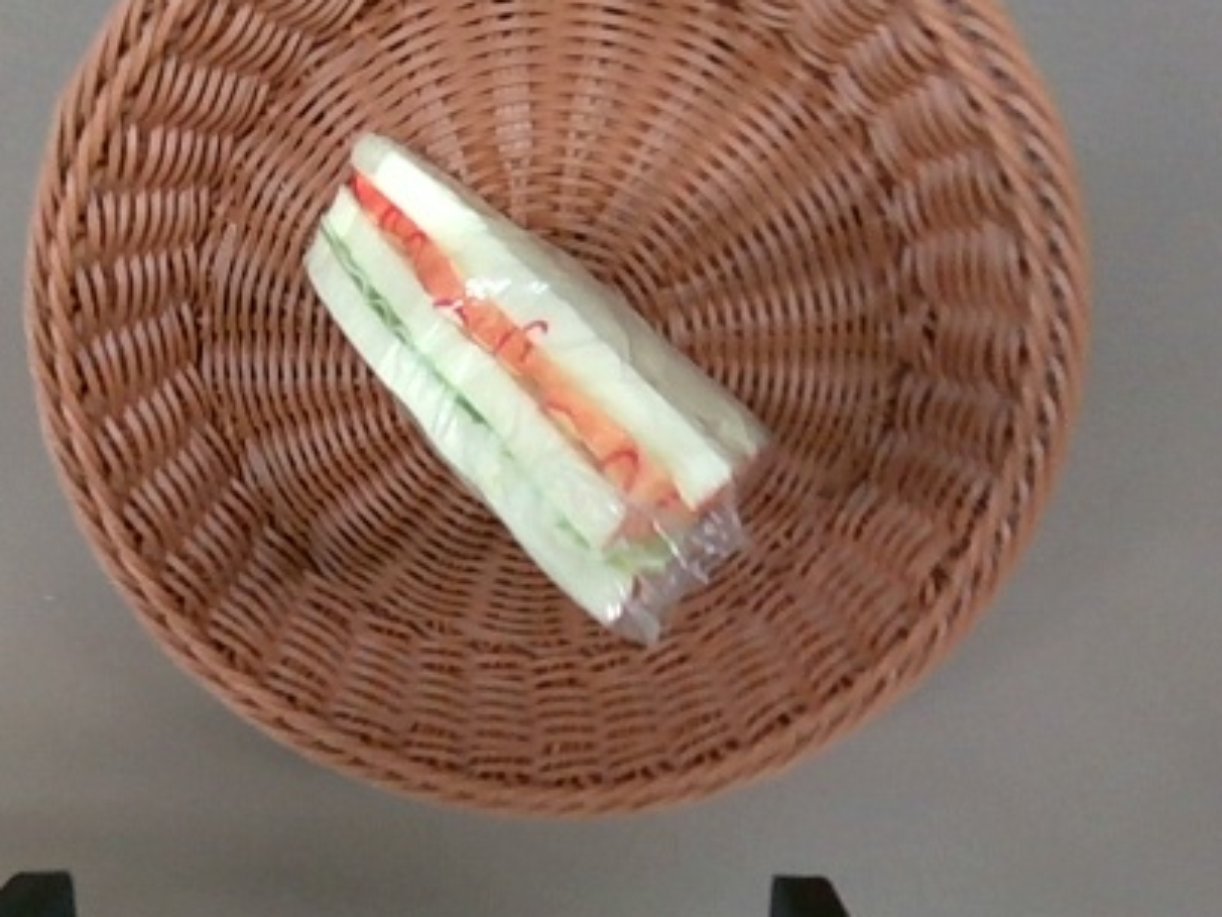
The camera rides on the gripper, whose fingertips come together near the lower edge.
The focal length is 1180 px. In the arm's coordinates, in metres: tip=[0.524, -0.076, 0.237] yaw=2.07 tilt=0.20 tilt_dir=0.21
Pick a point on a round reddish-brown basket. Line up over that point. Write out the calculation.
Round reddish-brown basket: pixel (642, 13)
Spot straight below the gripper: (519, 419)
Offset right in the picture: about 0.036 m
Offset up in the picture: about 0.123 m
Picture right, in the arm's axes = (cos(yaw), sin(yaw)) = (cos(2.07), sin(2.07)) = (-0.479, 0.878)
Picture up, in the arm's axes = (-sin(yaw), cos(yaw)) = (-0.878, -0.479)
Move = offset right * picture right + offset up * picture up = 0.036 * (-0.479, 0.878) + 0.123 * (-0.878, -0.479) = (-0.125, -0.027) m
New position = tip + move = (0.524, -0.076) + (-0.125, -0.027) = (0.399, -0.103) m
Length of the move = sqrt((-0.125)^2 + (-0.027)^2) = 0.128 m
Already lined up (within 0.02 m)? 0.128 >= 0.02, so no
